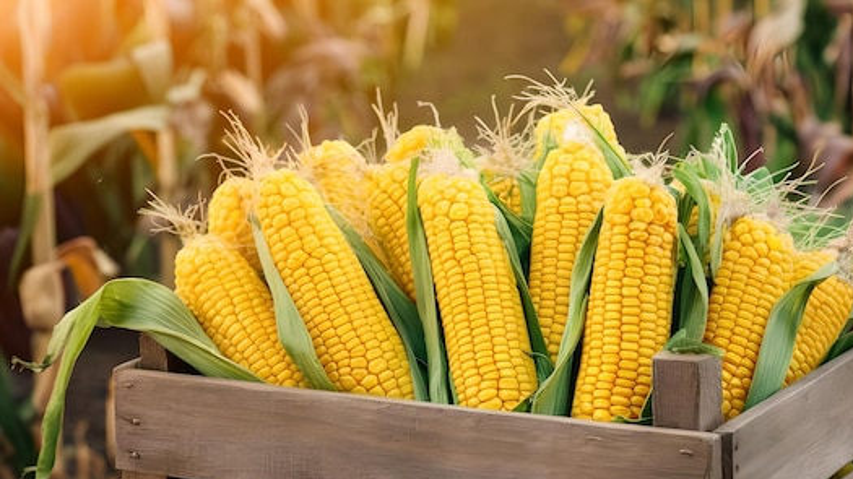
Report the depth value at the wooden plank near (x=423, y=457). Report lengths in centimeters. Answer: Roughly 128.4 cm.
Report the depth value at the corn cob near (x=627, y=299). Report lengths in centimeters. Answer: Roughly 128.4 cm.
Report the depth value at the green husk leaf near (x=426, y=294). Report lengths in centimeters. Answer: Roughly 135.5 cm.
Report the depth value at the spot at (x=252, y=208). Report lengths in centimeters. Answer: Roughly 137.6 cm.
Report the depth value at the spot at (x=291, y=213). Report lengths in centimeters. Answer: Roughly 135.3 cm.
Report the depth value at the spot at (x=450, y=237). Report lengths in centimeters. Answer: Roughly 133.9 cm.
